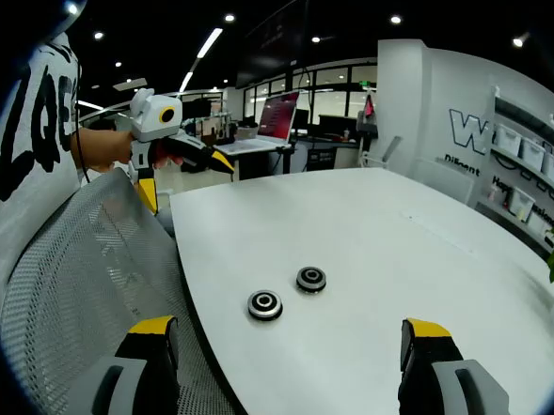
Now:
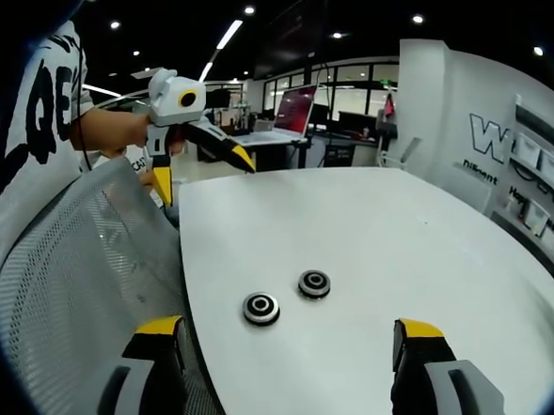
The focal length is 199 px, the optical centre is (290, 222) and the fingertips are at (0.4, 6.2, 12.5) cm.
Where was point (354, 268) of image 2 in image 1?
[346, 263]
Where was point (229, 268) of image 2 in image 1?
[229, 270]
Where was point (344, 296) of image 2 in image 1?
[341, 289]
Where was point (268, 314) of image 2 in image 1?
[272, 309]
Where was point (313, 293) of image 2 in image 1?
[311, 287]
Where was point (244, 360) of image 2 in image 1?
[253, 353]
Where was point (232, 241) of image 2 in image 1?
[229, 245]
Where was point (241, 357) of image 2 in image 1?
[250, 351]
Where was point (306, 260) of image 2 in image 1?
[300, 258]
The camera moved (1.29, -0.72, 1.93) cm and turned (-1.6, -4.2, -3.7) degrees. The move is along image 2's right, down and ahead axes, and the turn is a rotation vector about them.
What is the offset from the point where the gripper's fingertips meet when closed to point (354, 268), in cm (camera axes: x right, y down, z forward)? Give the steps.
Same point in image 1: (346, 263)
Lens distortion: small
Corrected for the turn = (346, 263) rotated by (1.6, 4.2, 3.7) degrees = (359, 262)
Parallax in y = 262 − 268 = -6 px, too small to triangulate
Depth by eye ≈ 31.0 cm
Right of the camera ≈ 10.5 cm
Down from the camera ≈ 7.5 cm
From the fingertips = (right, down, depth) − fingertips = (10.5, 7.5, 31.0) − (0.4, 6.2, 12.5) = (10.1, 1.3, 18.5) cm
Would closing now pinch that exact spot? no
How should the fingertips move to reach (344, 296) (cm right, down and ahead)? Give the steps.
Same point in image 1: (341, 289)
Lens distortion: small
Corrected for the turn = (341, 289) rotated by (1.6, 4.2, 3.7) degrees = (352, 288)
Parallax in x = 352 − 344 = 8 px, too small to triangulate
Depth by eye ≈ 25.7 cm
Right of the camera ≈ 7.5 cm
Down from the camera ≈ 10.3 cm
From the fingertips = (right, down, depth) − fingertips = (7.5, 10.3, 25.7) − (0.4, 6.2, 12.5) = (7.1, 4.1, 13.2) cm
Would closing now pinch that exact spot? no
